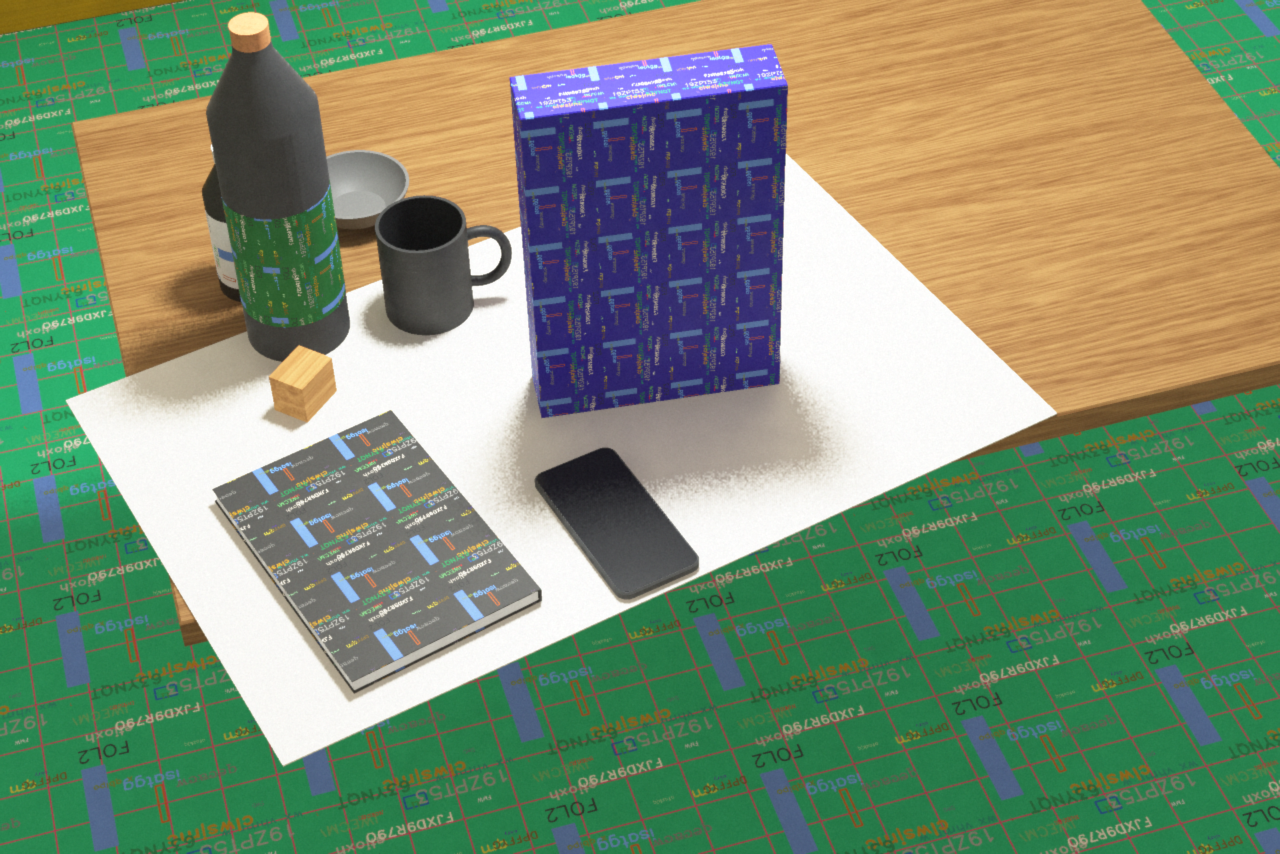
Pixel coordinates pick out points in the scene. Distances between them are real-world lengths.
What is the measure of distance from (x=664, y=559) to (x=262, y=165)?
43.9cm

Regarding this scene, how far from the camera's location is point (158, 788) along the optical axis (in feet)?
8.190

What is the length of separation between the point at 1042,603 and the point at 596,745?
0.547m

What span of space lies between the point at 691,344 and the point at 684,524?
0.511ft

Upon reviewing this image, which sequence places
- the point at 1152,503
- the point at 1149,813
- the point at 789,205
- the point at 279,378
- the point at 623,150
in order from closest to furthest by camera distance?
1. the point at 623,150
2. the point at 279,378
3. the point at 789,205
4. the point at 1149,813
5. the point at 1152,503

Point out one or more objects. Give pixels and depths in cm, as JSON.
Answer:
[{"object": "bowl", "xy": [364, 186], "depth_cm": 210.9}, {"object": "bottle", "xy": [277, 198], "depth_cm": 182.6}]

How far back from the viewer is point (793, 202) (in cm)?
208.7

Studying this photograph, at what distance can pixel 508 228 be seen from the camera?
6.796ft

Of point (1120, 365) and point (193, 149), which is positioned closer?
point (1120, 365)

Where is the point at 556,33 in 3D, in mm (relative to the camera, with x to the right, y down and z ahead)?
(-83, -390, 2287)

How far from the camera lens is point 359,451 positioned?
1.850 m

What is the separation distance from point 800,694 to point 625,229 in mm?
936

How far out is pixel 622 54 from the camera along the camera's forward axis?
7.412ft

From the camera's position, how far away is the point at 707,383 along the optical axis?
6.230ft

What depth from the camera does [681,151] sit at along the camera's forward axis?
1.728 metres

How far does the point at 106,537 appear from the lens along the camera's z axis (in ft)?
9.071

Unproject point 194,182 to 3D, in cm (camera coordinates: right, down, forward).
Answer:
(-41.1, -22.5, 212.9)

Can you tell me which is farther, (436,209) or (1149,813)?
(1149,813)
